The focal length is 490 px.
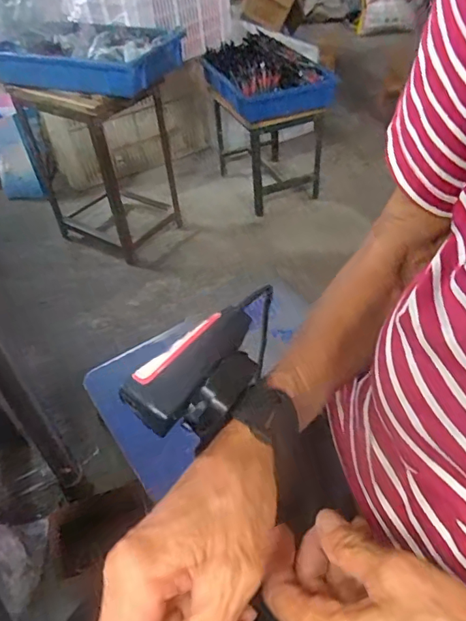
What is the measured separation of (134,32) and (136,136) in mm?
575

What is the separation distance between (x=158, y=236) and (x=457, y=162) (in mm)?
1312

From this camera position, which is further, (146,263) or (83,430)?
(146,263)

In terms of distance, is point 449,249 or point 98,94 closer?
point 449,249

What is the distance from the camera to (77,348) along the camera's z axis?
1.19m

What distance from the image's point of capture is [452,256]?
0.808 feet

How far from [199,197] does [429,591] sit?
5.032ft

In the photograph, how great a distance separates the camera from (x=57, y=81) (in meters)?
1.14

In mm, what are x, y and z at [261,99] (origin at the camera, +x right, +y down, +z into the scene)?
(79, -563, 1309)

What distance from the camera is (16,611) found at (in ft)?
2.38

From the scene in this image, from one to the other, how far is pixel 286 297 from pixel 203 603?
906 mm

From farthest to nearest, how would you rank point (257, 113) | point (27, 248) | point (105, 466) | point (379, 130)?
point (379, 130) > point (27, 248) > point (257, 113) > point (105, 466)

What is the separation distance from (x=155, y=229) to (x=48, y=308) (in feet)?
1.31

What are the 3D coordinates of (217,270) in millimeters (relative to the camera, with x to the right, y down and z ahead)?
(-39, -108, 1336)

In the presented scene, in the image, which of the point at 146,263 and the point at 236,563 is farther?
the point at 146,263

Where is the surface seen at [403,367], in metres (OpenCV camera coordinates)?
(0.084, 0.028, 0.237)

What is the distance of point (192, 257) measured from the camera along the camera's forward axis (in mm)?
1400

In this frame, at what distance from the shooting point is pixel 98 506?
32.80 inches

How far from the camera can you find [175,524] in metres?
0.19

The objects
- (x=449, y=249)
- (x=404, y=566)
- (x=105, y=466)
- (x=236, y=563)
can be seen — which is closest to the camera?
(x=236, y=563)

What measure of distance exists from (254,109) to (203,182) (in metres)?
0.48

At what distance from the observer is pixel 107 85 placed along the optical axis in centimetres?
110.9

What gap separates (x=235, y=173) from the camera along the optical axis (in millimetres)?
1785
